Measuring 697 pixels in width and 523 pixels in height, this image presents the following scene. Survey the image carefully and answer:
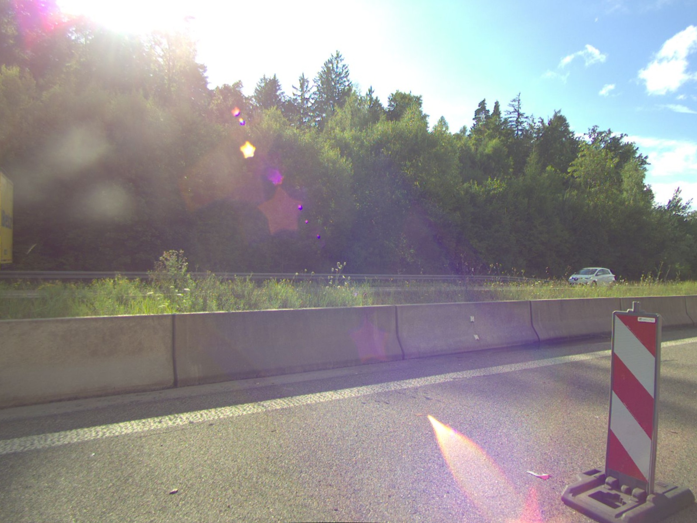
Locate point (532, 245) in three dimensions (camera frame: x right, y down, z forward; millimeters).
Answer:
(18437, -1523, 43486)

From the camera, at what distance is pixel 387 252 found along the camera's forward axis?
34.9 metres

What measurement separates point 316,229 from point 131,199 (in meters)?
11.8

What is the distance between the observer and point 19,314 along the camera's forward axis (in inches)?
196

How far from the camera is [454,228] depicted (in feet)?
115

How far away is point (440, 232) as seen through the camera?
116ft

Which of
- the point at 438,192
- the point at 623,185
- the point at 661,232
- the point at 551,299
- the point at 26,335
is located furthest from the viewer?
the point at 661,232

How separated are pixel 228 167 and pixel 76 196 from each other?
362 inches

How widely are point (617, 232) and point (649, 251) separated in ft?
38.1

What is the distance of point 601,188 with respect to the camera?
48.8m

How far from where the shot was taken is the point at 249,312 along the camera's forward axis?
19.1ft

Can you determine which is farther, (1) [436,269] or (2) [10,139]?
(1) [436,269]

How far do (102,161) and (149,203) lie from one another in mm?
5269

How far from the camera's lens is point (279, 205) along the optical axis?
2800cm

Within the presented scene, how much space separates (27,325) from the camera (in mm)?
4511

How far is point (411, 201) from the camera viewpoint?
34144 millimetres

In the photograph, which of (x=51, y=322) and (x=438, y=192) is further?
(x=438, y=192)

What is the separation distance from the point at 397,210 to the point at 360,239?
376 cm

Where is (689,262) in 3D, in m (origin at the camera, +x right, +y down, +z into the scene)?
(50.37, 0.09, 64.54)

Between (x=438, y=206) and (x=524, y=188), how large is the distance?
1538 centimetres

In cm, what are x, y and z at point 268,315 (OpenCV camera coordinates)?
(-112, 73, 597)

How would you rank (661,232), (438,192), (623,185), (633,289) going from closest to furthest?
(633,289)
(438,192)
(623,185)
(661,232)

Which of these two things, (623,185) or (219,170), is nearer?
(219,170)
